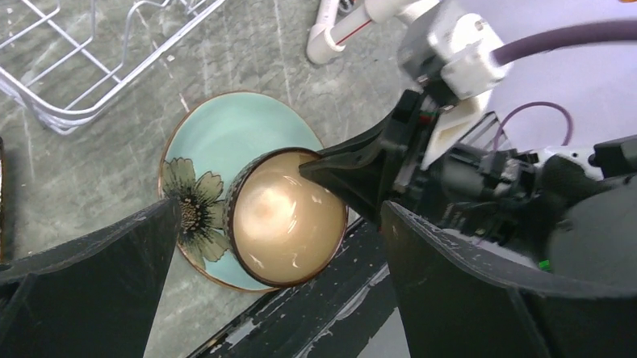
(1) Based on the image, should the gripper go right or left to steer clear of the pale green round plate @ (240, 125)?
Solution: right
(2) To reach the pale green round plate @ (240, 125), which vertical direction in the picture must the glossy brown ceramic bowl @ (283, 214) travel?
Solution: up
